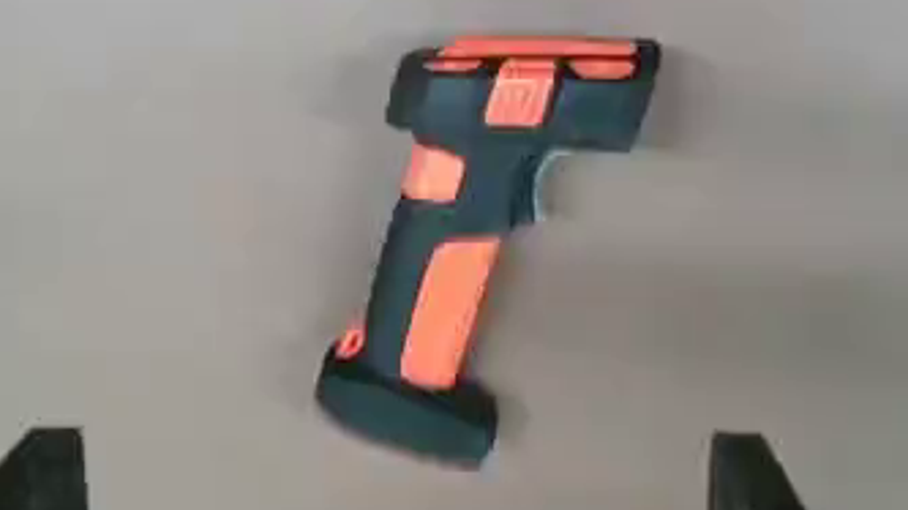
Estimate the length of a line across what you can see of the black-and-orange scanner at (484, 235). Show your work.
True span ≈ 18.6 cm
Endpoints: (429, 456), (535, 39)
Span in pixels = √((535 − 429)² + (456 − 39)²) = 430 px
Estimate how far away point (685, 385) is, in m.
0.468
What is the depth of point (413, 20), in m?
0.462
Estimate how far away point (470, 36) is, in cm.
46.1
